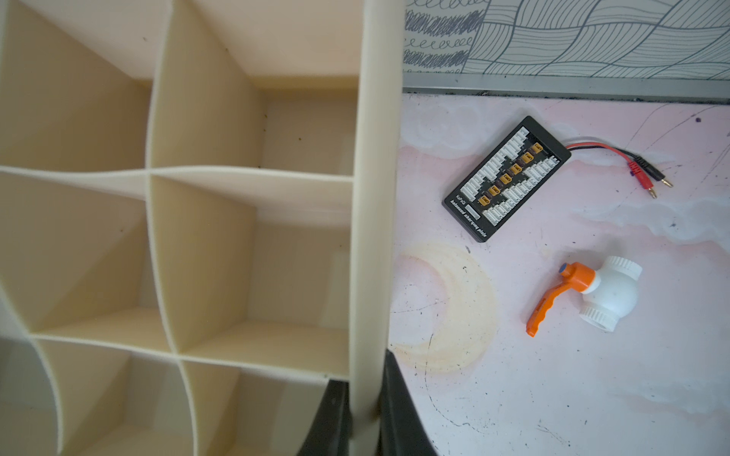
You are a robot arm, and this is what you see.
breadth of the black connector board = 6.7 cm
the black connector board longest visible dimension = 14.4 cm
